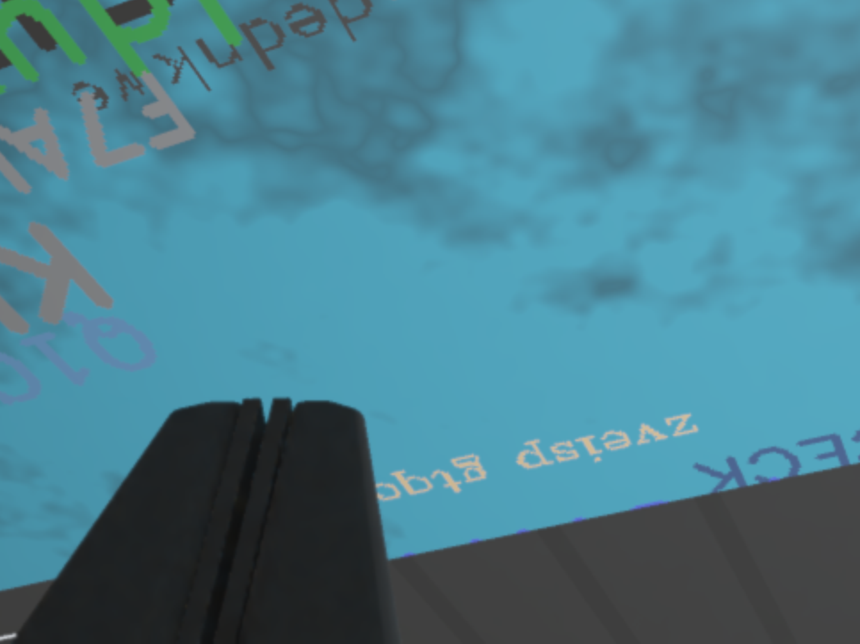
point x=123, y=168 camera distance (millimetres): 218
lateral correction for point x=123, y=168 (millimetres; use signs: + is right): -52
